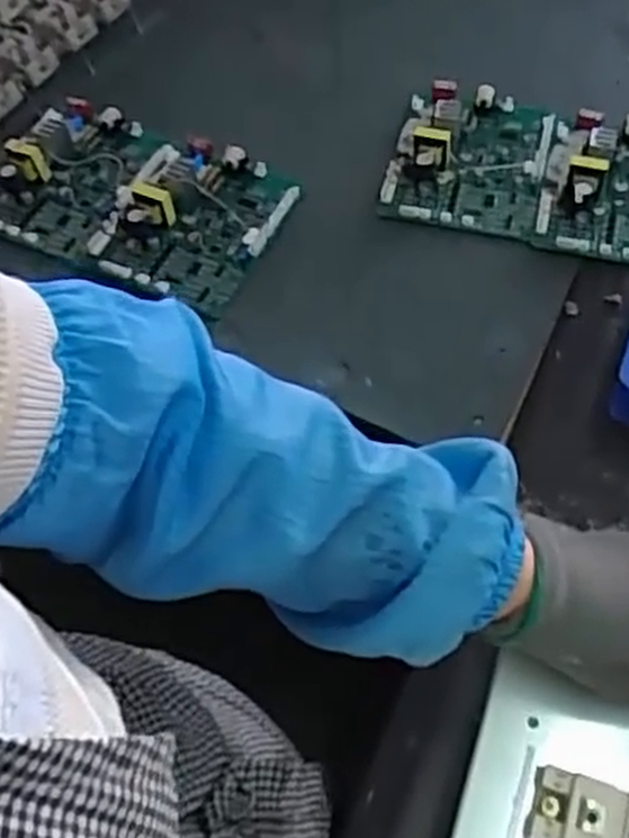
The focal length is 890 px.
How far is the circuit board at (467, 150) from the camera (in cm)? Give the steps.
Endpoints: (396, 142), (543, 176)
Physical size ~ 12.2 cm
Size in pixels = sqrt((543 - 396)**2 + (176 - 142)**2) = 151 px
Distance from the camera = focal length * physical size / size in pixels = 890 * 12.2 / 151 = 71.9 cm
